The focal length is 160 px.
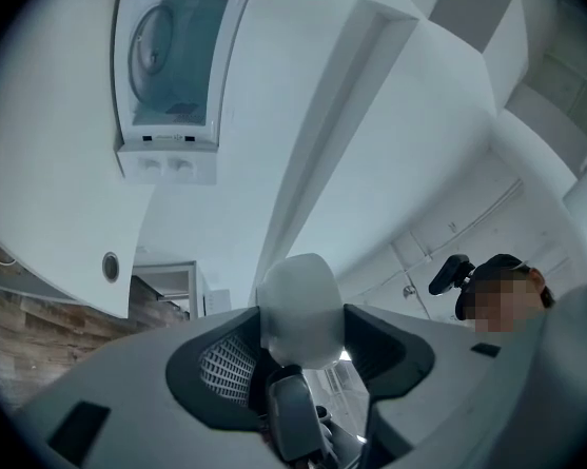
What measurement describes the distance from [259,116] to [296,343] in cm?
67.5

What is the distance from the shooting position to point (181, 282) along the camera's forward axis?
1.37 meters

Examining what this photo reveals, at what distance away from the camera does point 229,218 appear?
0.94 m

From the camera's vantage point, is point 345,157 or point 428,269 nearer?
point 345,157

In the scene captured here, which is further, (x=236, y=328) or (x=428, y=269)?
(x=428, y=269)

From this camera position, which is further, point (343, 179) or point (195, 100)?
point (343, 179)

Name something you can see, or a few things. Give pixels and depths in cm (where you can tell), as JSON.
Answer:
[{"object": "microwave", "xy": [170, 63]}, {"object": "white bowl", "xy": [299, 300], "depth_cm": 10.0}, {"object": "white table", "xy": [44, 179]}]

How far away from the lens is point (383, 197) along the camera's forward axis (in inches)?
37.09

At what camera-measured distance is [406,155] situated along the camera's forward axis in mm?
656

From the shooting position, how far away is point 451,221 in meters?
1.20

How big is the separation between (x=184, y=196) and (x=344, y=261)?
5.913 ft

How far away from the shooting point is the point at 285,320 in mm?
99

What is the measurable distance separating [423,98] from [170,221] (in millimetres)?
1387

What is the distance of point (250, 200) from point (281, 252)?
613 mm

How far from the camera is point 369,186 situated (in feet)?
2.62

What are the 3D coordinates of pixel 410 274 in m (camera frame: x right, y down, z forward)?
(1.447, 0.521, 1.666)

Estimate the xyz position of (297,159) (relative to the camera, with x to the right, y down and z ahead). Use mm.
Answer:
(17, -365, 726)

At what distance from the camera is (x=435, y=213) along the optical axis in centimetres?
135.2
